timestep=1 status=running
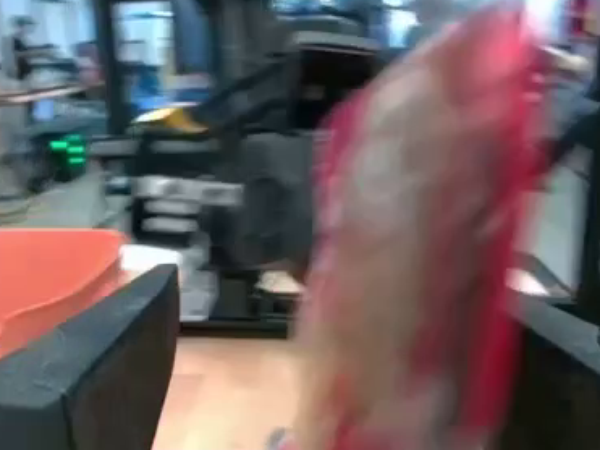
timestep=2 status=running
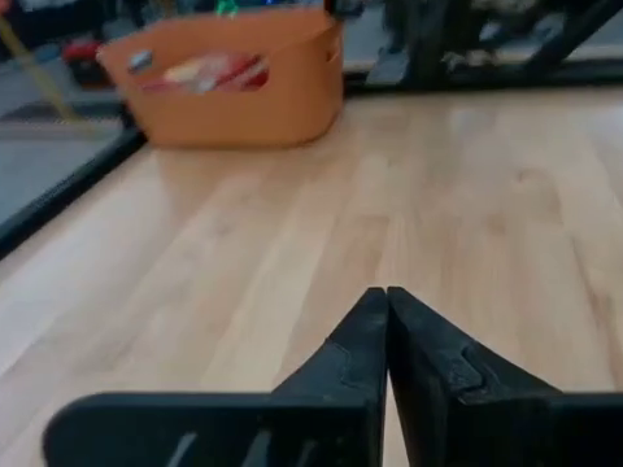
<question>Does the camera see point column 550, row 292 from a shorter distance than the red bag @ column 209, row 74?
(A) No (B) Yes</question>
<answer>(B) Yes</answer>
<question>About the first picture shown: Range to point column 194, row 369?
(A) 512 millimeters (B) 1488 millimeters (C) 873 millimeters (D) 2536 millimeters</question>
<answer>(A) 512 millimeters</answer>
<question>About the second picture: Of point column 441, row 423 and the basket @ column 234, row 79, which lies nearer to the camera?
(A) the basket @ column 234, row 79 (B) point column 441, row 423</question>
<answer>(B) point column 441, row 423</answer>
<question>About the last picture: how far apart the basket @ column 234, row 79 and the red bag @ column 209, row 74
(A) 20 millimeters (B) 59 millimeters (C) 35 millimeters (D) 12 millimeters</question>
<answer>(B) 59 millimeters</answer>
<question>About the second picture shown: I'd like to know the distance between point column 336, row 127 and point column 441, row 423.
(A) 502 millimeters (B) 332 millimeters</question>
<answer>(A) 502 millimeters</answer>
